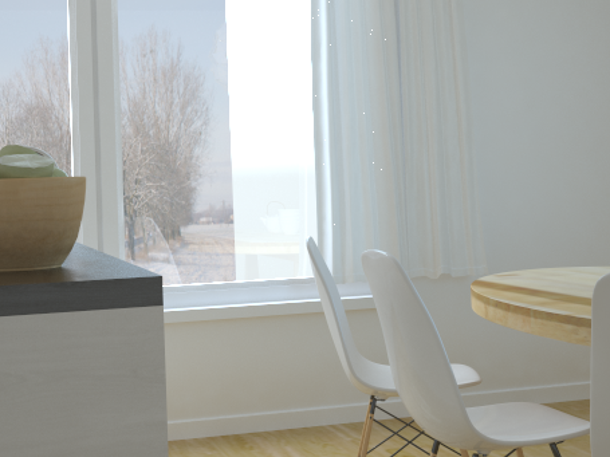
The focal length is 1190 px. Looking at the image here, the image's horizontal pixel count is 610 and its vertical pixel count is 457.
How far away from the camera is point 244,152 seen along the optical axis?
17.3 feet

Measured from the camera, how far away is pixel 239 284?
5252 millimetres

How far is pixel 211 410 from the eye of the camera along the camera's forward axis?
5.15 m

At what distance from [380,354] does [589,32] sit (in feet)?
6.00

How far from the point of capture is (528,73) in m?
5.54

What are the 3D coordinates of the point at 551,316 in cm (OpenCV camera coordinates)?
(60, 21, 295)

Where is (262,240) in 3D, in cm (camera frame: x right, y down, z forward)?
(-19, 5, 529)

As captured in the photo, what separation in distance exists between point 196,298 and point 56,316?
11.8ft

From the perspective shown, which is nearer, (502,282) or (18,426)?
(18,426)

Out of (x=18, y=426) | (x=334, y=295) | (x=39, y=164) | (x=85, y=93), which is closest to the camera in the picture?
(x=18, y=426)

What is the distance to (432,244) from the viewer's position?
5.31 meters

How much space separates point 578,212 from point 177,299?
6.34 ft

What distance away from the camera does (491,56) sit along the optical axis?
5.48 meters

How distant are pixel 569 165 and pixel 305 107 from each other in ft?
4.26

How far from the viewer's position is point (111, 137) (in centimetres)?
506

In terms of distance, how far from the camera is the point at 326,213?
5.21 m

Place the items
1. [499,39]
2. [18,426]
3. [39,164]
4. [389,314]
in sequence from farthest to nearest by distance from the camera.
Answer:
[499,39]
[389,314]
[39,164]
[18,426]

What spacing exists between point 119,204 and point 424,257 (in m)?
1.36

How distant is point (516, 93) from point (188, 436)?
2.15m

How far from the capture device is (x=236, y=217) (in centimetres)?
526

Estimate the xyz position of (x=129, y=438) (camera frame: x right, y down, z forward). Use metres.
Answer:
(-0.23, 0.28, 1.61)

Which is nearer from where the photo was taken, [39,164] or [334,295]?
[39,164]
